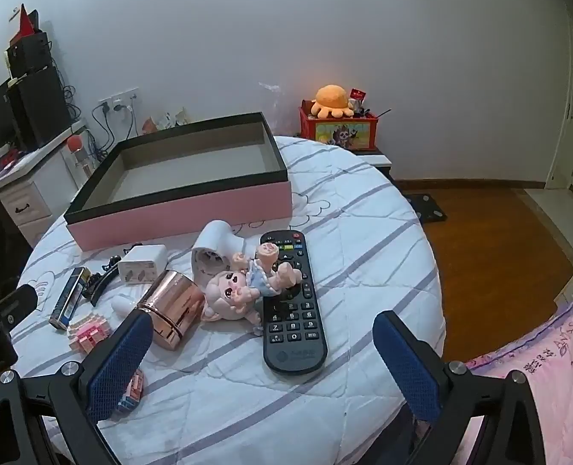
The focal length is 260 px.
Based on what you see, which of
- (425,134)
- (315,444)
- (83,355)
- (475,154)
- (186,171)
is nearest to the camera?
(315,444)

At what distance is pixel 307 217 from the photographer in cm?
30.2

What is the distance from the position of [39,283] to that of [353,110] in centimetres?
125.2

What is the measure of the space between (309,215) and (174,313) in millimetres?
184

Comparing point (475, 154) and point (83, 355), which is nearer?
point (83, 355)

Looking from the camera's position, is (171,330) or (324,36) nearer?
(171,330)

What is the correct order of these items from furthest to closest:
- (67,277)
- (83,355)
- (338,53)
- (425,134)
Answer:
(425,134)
(338,53)
(67,277)
(83,355)

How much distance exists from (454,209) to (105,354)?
1.836 metres

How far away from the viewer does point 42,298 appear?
0.208 m

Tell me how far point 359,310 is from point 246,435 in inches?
5.21

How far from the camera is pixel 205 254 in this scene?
0.226m

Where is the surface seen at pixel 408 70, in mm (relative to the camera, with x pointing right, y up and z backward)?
(668, 856, -1100)

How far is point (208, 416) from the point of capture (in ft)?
0.470

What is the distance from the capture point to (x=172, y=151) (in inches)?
17.56

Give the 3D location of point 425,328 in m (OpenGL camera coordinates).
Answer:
(0.121, -0.080, -0.193)

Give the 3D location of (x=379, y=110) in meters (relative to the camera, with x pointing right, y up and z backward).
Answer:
(0.507, 0.649, -1.244)

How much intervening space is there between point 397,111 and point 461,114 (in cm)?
51.5

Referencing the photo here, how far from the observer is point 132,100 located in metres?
1.030

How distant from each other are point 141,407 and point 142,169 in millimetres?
406

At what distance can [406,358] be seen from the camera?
8.0 cm

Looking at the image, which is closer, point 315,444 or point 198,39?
point 315,444

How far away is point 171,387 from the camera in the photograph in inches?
6.24

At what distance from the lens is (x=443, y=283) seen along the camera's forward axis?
107.2 centimetres
